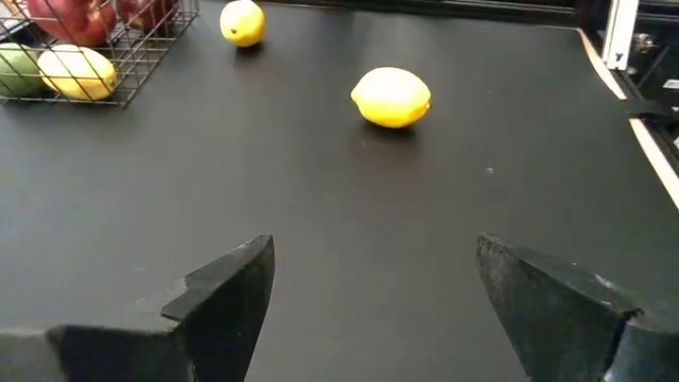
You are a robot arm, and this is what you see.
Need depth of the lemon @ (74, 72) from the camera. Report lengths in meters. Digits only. 0.327
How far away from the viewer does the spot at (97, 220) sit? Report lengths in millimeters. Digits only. 257
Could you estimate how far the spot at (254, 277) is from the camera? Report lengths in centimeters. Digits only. 8.9
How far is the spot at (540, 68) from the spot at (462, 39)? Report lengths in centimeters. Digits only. 10.7
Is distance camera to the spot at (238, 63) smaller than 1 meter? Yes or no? yes
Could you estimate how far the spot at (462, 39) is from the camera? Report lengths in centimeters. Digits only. 46.2
